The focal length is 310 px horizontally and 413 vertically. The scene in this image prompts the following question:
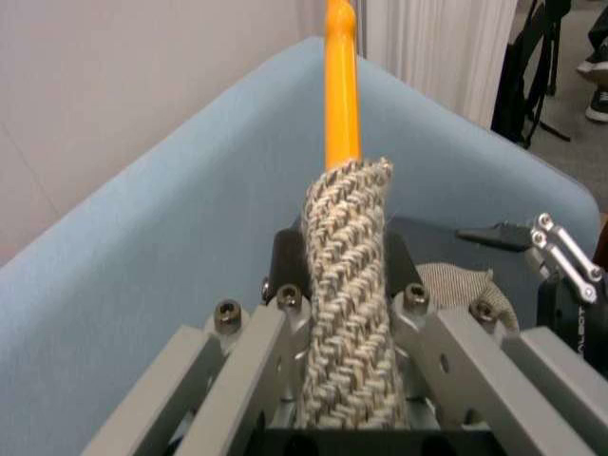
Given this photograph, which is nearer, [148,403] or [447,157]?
[148,403]

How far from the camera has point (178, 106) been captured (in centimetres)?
61.0

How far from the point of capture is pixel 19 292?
1.201 feet

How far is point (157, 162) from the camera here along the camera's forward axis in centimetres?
48.0

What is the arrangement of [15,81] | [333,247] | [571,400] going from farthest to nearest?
[15,81] > [333,247] > [571,400]

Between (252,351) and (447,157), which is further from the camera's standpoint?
(447,157)

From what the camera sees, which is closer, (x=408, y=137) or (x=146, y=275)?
(x=146, y=275)

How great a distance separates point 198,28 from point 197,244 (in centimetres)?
33.1

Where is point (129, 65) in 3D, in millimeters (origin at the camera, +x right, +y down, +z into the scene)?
(-289, -208, 515)

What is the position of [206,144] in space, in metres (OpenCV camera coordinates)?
(-0.162, -0.109, 0.527)

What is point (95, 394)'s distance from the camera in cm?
42.3

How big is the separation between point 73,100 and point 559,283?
620 mm

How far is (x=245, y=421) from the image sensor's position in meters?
0.06

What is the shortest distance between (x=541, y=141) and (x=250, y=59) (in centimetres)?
157.9

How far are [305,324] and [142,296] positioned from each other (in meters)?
0.44

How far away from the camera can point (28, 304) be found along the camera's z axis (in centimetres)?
36.5

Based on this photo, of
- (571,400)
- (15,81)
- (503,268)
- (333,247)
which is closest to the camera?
(571,400)

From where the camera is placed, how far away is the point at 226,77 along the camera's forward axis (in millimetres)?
696

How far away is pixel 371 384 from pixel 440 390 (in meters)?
0.02

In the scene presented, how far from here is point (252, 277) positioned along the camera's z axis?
0.64 metres

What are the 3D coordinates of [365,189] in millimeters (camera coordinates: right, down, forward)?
(23, -11, 112)

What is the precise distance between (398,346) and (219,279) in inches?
20.04

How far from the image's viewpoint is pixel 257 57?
0.76 metres
